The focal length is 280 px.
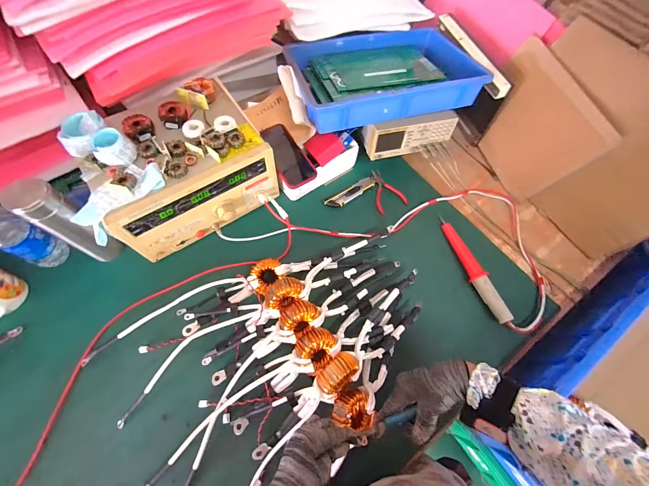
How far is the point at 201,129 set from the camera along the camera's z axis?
1.743ft

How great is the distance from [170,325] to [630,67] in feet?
3.46

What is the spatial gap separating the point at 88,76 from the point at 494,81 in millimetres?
862

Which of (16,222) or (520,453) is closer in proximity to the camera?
(520,453)

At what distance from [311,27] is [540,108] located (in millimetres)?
569

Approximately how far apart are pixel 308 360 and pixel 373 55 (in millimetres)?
737

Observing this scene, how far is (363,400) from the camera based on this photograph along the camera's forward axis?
45.7cm

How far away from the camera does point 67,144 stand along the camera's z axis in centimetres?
47.1

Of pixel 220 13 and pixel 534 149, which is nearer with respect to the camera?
pixel 220 13

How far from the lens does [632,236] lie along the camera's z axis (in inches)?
23.58

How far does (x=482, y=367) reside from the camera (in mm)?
350

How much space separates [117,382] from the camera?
493mm

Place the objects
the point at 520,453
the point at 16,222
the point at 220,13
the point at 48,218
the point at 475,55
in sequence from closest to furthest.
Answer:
the point at 520,453 → the point at 48,218 → the point at 16,222 → the point at 220,13 → the point at 475,55

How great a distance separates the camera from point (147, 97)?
0.61m

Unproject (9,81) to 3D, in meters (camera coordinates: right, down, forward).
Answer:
(-0.571, -0.294, 0.505)

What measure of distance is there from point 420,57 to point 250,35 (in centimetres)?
43.6

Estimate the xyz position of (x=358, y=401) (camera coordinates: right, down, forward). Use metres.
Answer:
(0.056, 0.258, 0.451)

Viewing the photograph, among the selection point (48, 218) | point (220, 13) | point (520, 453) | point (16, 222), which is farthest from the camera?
point (220, 13)

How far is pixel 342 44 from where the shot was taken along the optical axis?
2.300 ft

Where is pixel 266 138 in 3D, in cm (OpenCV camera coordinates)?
(-19.2, -34.7, 92.5)

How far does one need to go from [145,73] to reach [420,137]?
0.61m

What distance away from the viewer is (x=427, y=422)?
1.158 ft
